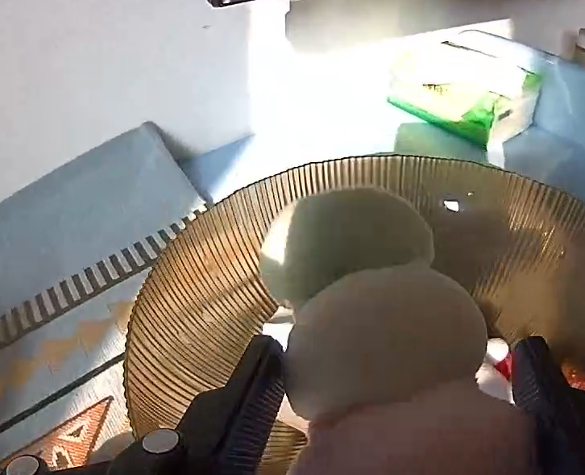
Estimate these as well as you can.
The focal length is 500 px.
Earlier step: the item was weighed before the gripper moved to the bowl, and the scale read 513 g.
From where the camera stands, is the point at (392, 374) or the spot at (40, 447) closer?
the point at (392, 374)
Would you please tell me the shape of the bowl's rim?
The bowl's rim is round, with a finely ridged edge.
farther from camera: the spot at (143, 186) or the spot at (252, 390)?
the spot at (143, 186)
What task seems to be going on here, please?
Picking up or placing something at the bowl
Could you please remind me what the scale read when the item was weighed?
513 g
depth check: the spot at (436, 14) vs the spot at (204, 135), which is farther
the spot at (436, 14)
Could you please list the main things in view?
There is a ribbed see-through bowl, some pale rounded lumps, dark gripper fingers, a green and white package and a patterned cloth or mat.
